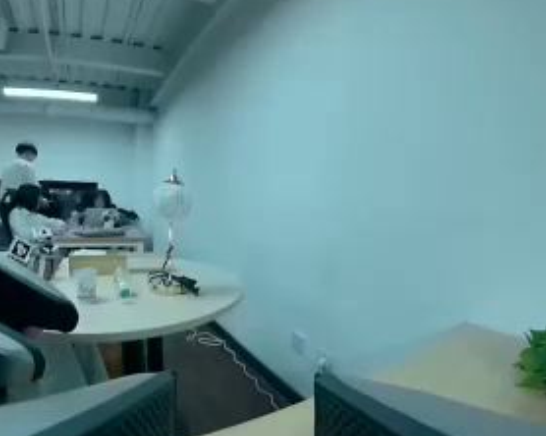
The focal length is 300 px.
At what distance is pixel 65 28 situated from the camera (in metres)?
2.54

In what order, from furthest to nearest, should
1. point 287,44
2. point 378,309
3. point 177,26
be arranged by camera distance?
point 177,26
point 287,44
point 378,309

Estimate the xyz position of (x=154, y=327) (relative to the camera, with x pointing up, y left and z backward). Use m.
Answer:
(-0.272, 0.295, -0.675)

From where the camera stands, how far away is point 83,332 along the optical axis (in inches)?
23.00

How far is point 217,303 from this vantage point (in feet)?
2.92

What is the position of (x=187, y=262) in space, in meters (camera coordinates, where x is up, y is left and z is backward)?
(-0.221, 0.427, -1.431)

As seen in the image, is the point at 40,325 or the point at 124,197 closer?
the point at 40,325

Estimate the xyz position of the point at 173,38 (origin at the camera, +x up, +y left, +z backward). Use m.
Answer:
(2.152, 1.140, -3.124)

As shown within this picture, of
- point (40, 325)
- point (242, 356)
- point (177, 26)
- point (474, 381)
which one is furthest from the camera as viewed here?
point (177, 26)

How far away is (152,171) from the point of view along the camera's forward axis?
4082 millimetres

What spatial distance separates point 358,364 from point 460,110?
40.26 inches

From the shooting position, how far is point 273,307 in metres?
1.66

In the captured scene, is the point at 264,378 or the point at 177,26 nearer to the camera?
the point at 264,378

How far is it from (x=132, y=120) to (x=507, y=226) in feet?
15.73

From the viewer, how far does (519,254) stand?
2.291ft

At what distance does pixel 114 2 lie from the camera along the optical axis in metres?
2.31

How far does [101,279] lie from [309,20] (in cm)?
157.8

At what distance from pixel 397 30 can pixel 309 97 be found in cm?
53.2

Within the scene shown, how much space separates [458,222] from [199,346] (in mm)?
1922

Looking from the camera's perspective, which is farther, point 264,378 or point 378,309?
point 264,378

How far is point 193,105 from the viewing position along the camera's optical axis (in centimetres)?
277.9

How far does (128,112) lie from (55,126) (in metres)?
1.19

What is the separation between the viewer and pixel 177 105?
3186 mm
